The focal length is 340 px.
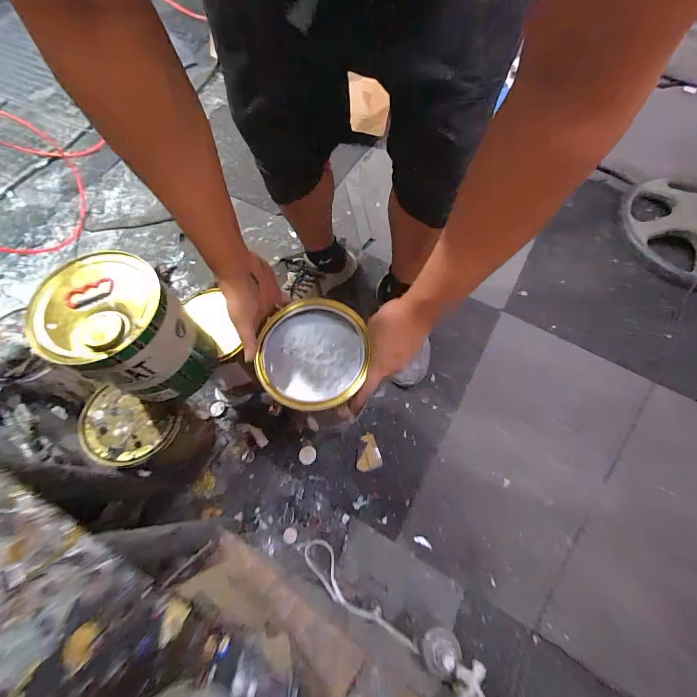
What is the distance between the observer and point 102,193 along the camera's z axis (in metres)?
1.07

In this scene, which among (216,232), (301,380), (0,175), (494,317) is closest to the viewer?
(216,232)

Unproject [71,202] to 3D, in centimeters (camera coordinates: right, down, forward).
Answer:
(-86.0, -45.4, 105.3)

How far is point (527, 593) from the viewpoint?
627mm

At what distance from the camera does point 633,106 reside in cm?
21.5

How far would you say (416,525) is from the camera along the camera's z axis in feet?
2.23

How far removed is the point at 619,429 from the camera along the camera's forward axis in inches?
31.45

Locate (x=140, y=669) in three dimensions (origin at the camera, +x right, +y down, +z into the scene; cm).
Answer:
(-10.2, 15.7, 16.6)

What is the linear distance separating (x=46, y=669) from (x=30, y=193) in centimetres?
141.5

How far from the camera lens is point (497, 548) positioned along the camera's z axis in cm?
66.3

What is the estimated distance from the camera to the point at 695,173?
1021 millimetres

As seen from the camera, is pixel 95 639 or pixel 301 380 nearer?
pixel 95 639

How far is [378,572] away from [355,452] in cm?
22.5

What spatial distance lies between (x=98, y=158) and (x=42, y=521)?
134.4cm

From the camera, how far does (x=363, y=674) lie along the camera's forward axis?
47.6 cm

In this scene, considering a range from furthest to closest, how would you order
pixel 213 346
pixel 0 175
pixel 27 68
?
pixel 27 68
pixel 0 175
pixel 213 346

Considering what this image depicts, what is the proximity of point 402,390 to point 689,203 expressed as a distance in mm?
1032

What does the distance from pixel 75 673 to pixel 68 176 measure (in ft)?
4.57

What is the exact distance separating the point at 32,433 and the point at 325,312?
0.50 meters

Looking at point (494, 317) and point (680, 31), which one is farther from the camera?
point (494, 317)

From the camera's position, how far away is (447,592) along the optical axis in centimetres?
63.3

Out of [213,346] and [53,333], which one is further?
[213,346]

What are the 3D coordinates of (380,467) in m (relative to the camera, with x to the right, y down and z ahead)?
(0.070, 0.255, 0.727)
